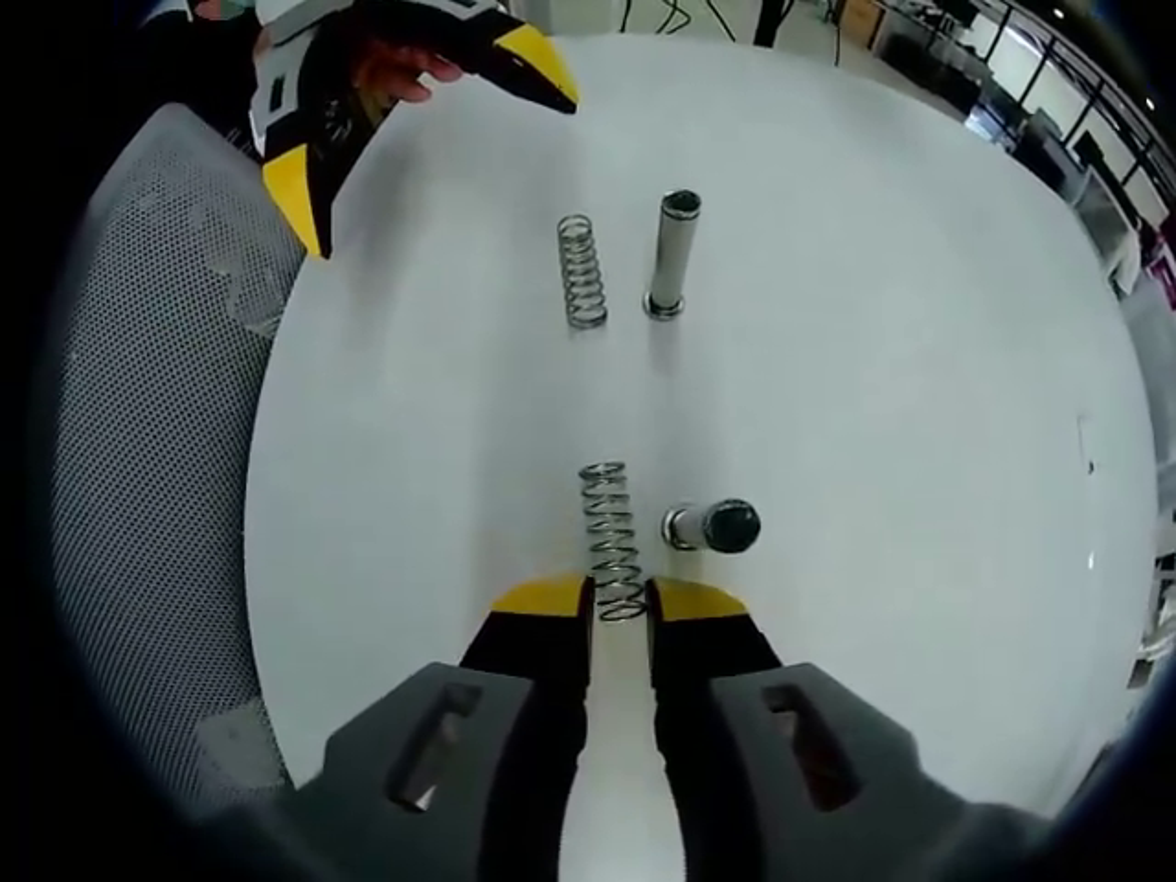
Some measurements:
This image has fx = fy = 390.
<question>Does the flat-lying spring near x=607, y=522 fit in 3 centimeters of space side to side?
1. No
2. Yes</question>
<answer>2</answer>
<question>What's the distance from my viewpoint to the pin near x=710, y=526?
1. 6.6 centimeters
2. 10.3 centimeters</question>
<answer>1</answer>
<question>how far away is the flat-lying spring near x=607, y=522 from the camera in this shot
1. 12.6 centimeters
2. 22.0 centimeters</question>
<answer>1</answer>
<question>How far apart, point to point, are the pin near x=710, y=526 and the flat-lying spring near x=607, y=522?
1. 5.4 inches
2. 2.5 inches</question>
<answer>2</answer>
